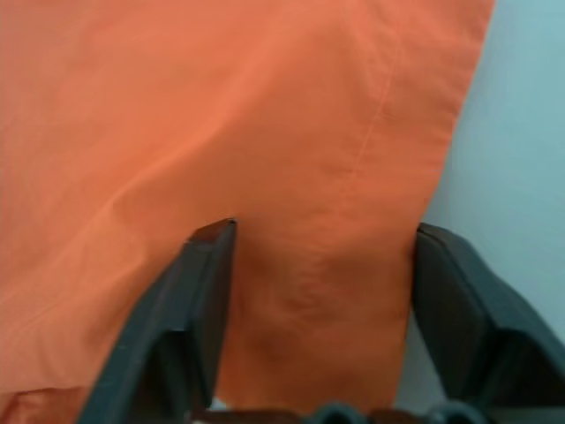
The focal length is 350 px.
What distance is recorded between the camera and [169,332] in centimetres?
6.2

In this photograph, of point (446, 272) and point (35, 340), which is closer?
point (446, 272)

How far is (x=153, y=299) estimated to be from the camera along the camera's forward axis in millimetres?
68

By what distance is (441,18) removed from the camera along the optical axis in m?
0.097

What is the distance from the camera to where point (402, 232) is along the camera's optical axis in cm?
9.0

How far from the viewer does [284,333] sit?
0.092 metres

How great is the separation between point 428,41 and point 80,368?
138mm

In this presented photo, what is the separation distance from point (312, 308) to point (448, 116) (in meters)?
0.065

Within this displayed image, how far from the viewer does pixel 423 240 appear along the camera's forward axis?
0.086 m

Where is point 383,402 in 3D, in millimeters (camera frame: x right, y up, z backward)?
(25, -47, -86)

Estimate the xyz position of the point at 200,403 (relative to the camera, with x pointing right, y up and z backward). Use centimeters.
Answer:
(-1.7, -4.0, -7.2)

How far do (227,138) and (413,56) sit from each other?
5.6 cm

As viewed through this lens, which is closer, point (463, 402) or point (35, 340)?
point (463, 402)

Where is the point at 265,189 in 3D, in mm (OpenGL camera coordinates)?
(-5, 7, -97)

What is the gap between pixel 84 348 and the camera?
100 millimetres

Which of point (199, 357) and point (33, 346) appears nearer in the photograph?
point (199, 357)

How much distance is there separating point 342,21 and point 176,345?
93mm

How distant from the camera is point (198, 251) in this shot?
78mm

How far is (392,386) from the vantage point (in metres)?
0.087

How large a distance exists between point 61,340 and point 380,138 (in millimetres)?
111
